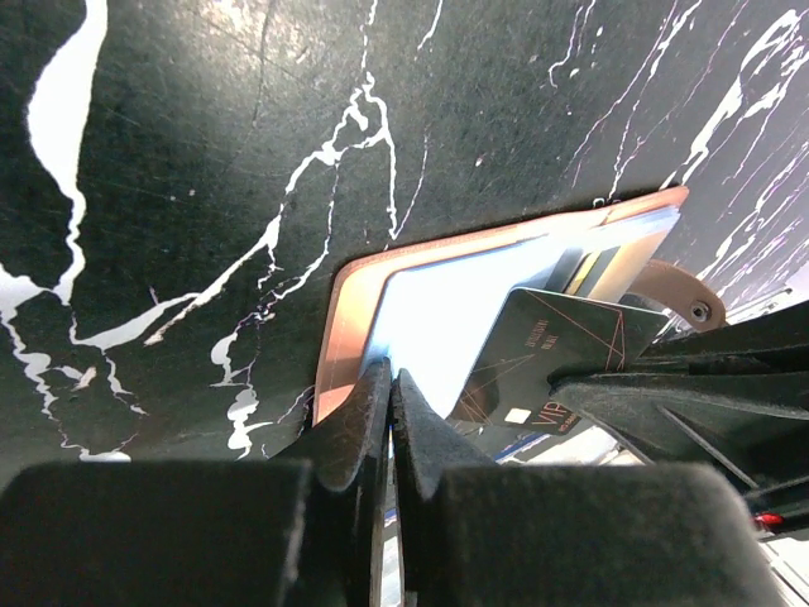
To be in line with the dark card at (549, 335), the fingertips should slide 57 mm right.
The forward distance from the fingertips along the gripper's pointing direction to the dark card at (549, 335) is 26 mm.
